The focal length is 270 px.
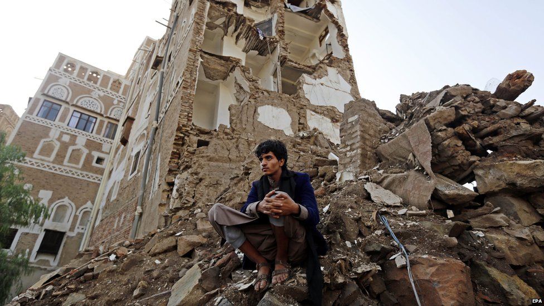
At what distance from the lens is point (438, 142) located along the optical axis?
3.64 metres

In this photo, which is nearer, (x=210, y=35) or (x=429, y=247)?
(x=429, y=247)

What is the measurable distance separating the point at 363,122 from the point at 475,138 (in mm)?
1568

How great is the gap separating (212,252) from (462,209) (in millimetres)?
3179

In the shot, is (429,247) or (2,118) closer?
(429,247)

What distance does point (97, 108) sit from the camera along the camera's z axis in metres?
21.3

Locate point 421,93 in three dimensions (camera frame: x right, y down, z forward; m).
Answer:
(2.90, -1.15, 5.33)

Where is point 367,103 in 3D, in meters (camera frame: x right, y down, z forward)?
(1.76, -0.91, 5.08)

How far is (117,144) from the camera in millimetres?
18078

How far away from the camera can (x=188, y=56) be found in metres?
10.2

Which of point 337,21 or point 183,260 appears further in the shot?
point 337,21

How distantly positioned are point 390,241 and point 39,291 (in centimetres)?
537

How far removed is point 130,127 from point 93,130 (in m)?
8.08

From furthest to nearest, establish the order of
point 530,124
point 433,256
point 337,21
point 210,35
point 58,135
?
point 58,135, point 337,21, point 210,35, point 530,124, point 433,256

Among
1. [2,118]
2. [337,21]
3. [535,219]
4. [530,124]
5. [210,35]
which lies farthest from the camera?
[2,118]

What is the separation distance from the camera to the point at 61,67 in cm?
2106

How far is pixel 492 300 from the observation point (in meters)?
2.25

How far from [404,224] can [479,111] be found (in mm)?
2415

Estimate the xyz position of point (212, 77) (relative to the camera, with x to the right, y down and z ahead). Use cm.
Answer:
(-249, -316, 1141)

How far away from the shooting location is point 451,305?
2.10m

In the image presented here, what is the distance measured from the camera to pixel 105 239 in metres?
11.0

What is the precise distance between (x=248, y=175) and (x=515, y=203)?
423 cm

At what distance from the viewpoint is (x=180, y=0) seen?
15406 mm
